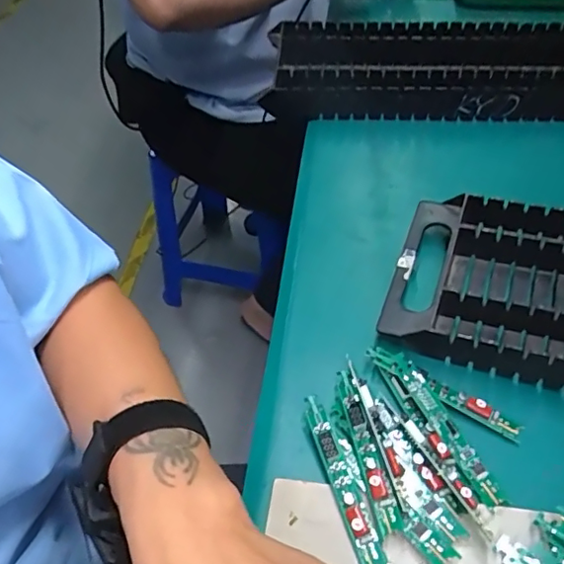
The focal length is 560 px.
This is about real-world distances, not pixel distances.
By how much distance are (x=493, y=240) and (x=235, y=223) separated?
1082mm

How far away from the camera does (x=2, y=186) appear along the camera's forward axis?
1.082 ft

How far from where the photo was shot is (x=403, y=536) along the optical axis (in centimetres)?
29.6

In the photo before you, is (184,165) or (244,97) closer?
(244,97)

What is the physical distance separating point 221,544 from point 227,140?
2.476 ft

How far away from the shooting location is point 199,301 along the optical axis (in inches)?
51.80

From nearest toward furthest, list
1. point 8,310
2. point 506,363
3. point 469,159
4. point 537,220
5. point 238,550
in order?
1. point 238,550
2. point 8,310
3. point 506,363
4. point 537,220
5. point 469,159

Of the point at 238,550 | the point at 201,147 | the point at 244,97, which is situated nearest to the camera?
the point at 238,550

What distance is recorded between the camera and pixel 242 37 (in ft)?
2.426

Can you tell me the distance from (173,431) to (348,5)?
2.106 feet

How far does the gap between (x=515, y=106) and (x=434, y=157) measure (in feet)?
0.335

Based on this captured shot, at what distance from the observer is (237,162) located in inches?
36.94

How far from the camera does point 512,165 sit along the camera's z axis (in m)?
0.512

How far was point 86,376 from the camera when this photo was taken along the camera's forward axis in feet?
1.111

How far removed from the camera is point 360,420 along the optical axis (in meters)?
0.336

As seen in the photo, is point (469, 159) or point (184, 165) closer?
point (469, 159)

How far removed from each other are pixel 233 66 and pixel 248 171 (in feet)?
0.561

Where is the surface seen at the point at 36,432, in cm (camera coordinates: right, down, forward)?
(-13.9, 8.6, 31.8)

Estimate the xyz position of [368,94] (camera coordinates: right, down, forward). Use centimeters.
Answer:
(8.2, -17.5, 53.3)

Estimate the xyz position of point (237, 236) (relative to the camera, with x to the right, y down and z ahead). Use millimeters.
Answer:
(-114, -116, 1468)

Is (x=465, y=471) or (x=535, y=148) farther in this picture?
(x=535, y=148)

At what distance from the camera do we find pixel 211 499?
25.9 cm

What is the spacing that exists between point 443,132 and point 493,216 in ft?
0.443
